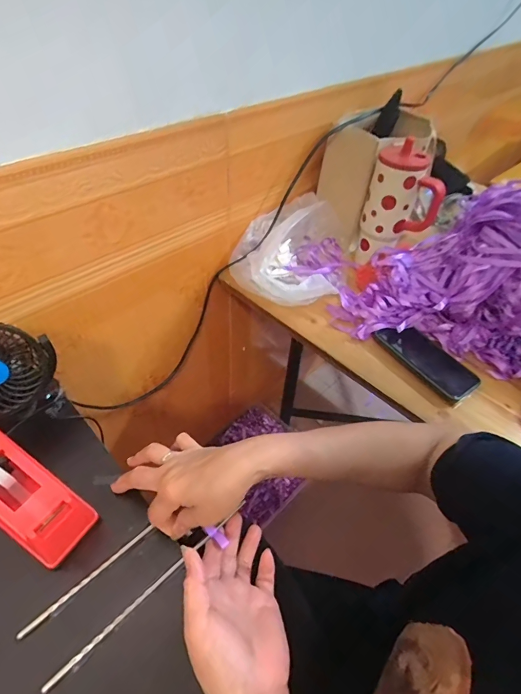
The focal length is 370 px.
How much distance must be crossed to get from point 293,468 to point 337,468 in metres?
0.05

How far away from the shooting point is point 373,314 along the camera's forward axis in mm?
639

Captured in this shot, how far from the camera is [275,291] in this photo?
659 mm

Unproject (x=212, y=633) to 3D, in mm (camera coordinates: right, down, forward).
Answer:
(-37, 218, 284)

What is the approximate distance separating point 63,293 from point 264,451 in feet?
1.24

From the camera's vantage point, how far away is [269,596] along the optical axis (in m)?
0.35

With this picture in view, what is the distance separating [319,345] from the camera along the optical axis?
0.63m

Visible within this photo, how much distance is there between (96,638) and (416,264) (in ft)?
2.38

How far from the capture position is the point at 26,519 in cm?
34.5

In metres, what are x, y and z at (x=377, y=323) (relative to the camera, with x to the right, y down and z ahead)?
(0.199, -0.041, 0.637)

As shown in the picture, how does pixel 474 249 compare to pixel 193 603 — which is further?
pixel 474 249

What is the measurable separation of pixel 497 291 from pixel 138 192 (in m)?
0.57

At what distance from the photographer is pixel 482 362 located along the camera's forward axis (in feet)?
1.99

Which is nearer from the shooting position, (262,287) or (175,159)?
(175,159)

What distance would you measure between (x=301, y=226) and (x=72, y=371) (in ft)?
1.61

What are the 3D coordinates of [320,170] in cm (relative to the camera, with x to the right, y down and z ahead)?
(12.6, -36.8, 78.2)

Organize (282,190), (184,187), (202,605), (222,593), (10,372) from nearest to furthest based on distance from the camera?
(202,605) < (222,593) < (10,372) < (184,187) < (282,190)

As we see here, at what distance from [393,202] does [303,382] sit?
93.6 cm

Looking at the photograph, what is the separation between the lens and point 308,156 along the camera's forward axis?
29.40 inches

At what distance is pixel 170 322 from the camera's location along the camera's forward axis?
74.9 cm

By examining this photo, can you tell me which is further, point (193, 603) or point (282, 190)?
point (282, 190)

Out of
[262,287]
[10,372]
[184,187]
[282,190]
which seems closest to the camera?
[10,372]

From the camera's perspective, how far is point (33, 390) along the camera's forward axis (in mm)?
444
